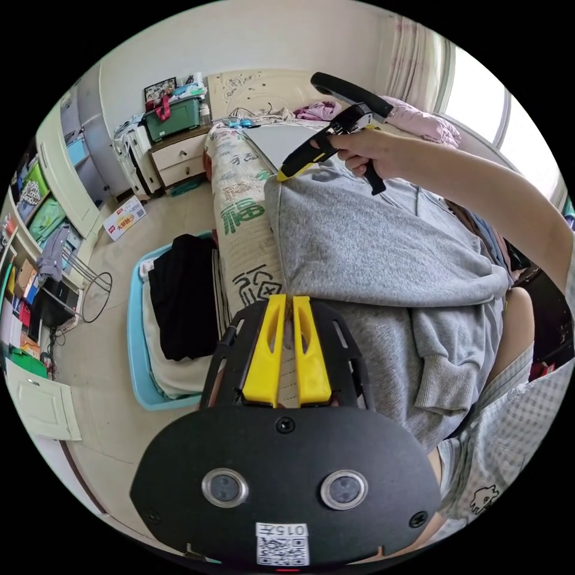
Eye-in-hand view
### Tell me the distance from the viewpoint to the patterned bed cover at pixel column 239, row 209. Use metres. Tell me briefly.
About 0.317 m from the camera.

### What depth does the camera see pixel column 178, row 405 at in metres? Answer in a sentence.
It's roughly 0.293 m from the lens.

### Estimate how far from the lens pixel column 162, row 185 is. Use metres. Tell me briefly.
Around 1.043 m.

